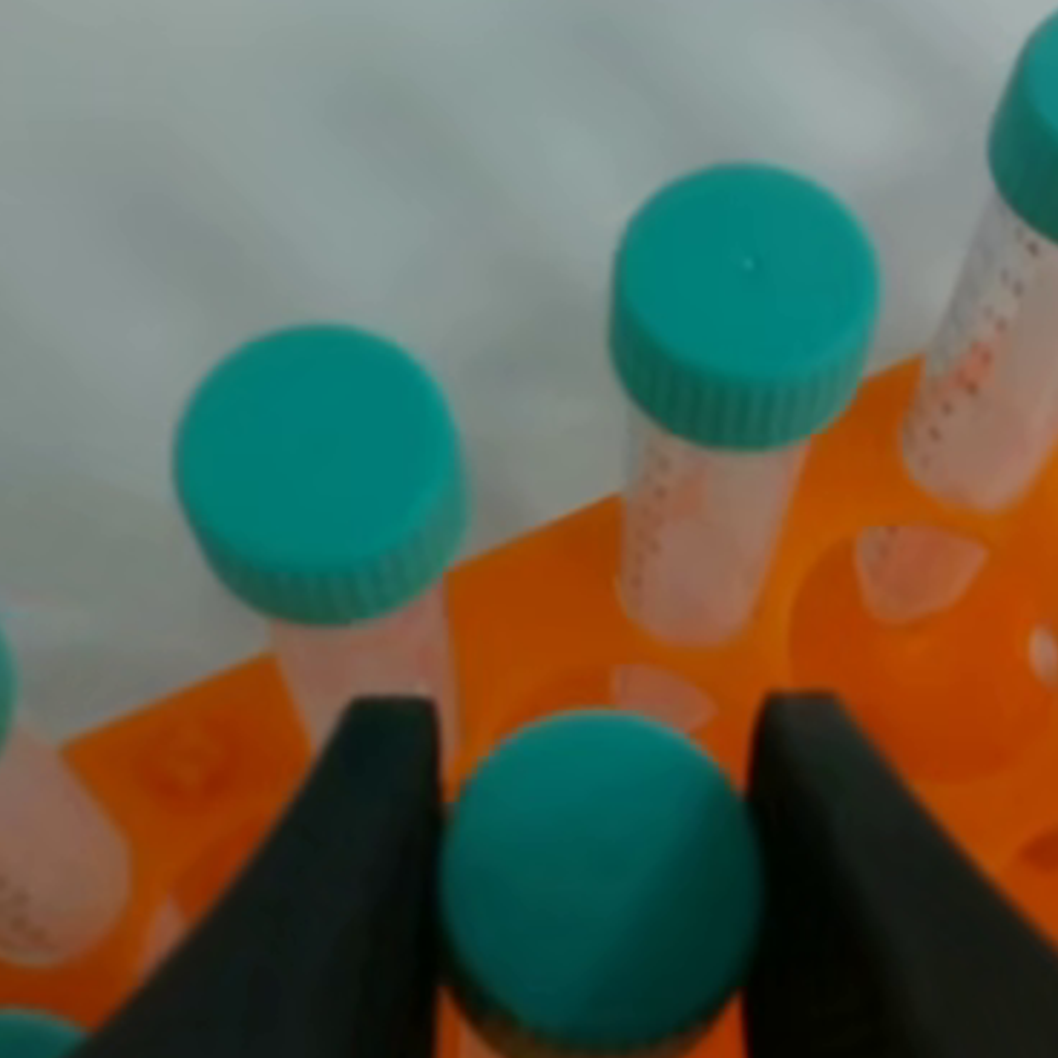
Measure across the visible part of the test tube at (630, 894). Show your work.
True span: about 1.9 cm
Edges: (441, 894), (760, 894)
Span in the image = 760 - 441 = 319 px
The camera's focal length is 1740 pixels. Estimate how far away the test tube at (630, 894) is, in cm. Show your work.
Distance from the camera = focal length * true span / span in the image = 1740 * 1.9 / 319 = 10.4 cm
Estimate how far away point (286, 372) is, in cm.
13.4
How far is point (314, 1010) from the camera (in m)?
0.083
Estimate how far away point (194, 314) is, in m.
0.281
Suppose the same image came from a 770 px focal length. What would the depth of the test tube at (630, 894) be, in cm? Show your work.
Distance from the camera = focal length * true span / span in the image = 770 * 1.9 / 319 = 4.6 cm
